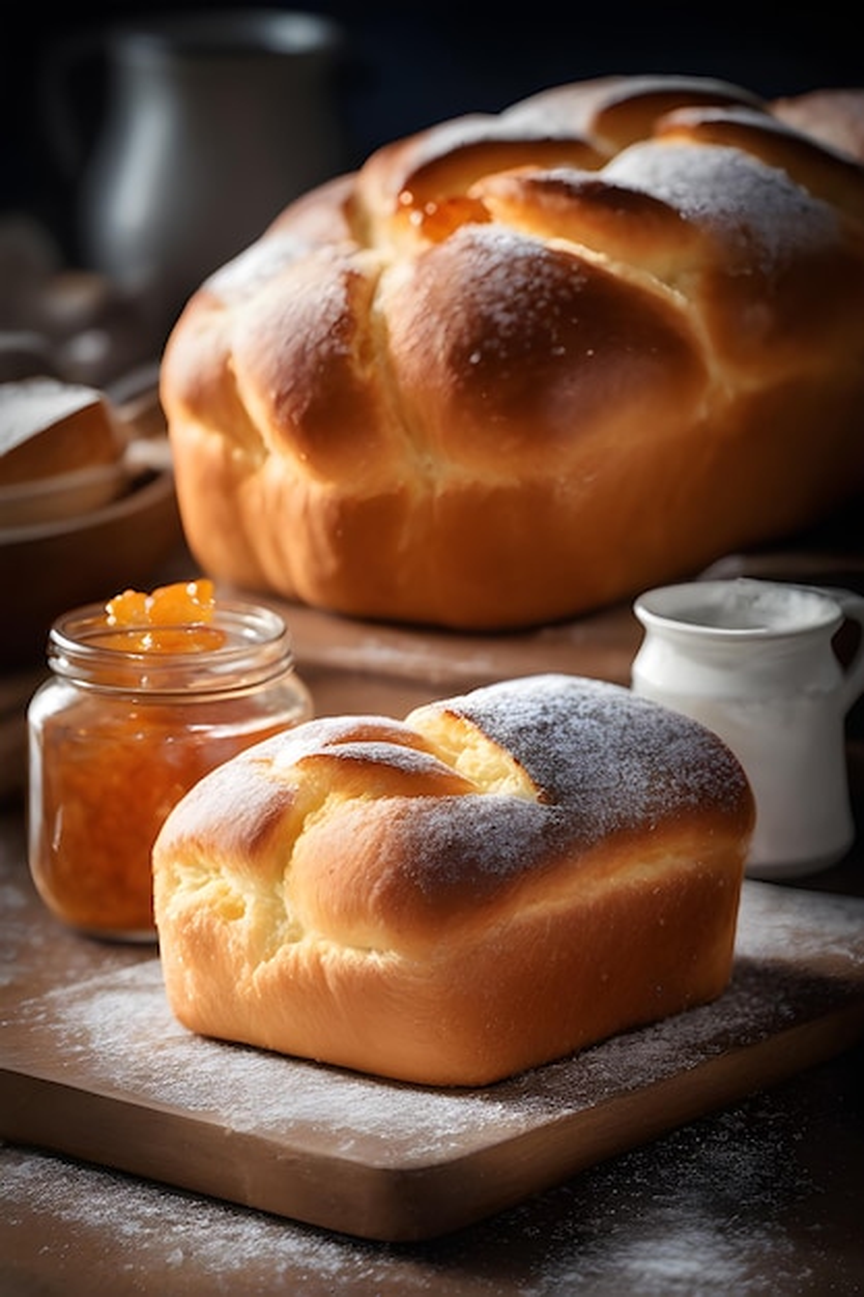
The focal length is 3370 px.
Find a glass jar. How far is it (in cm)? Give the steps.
Location: (139, 748)
Opposite edges: (44, 898), (239, 603)
Apparent size = √((239 - 44)² + (898 - 603)²) = 354 px
Real size ≈ 9.3 cm
Distance = focal length · real size / apparent size = 3370 · 9.3 / 354 = 88.5 cm
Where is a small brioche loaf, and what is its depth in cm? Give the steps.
Location: (456, 883)
Opposite edges: (158, 929), (751, 829)
Apparent size = √((751 - 158)² + (929 - 829)²) = 601 px
Real size ≈ 14.2 cm
Distance = focal length · real size / apparent size = 3370 · 14.2 / 601 = 79.6 cm
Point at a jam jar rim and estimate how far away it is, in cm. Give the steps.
Location: (168, 668)
Opposite edges: (48, 655), (293, 649)
Apparent size = √((293 - 48)² + (655 - 649)²) = 245 px
Real size ≈ 6.5 cm
Distance = focal length · real size / apparent size = 3370 · 6.5 / 245 = 89.4 cm
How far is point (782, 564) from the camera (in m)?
0.97
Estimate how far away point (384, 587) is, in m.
0.97
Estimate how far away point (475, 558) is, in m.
0.95
